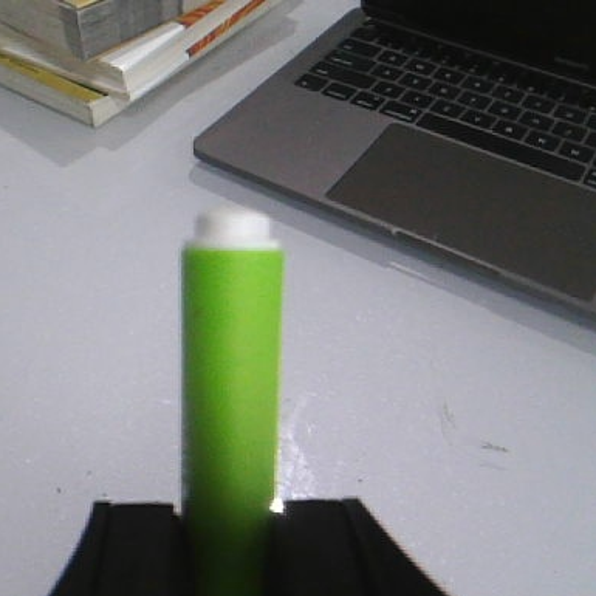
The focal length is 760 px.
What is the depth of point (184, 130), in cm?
44.8
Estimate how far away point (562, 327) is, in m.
0.351
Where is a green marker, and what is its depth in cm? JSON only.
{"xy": [231, 465], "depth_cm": 10.6}
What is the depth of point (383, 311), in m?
0.354
